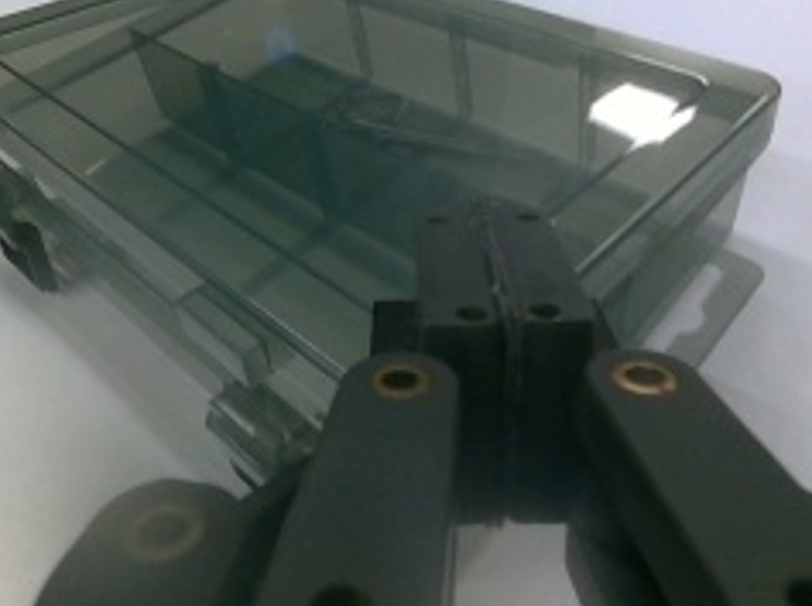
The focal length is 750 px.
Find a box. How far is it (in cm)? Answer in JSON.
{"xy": [220, 121], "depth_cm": 23.7}
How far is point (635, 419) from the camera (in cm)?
6.3
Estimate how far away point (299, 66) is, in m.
0.283
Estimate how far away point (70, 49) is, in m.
0.241
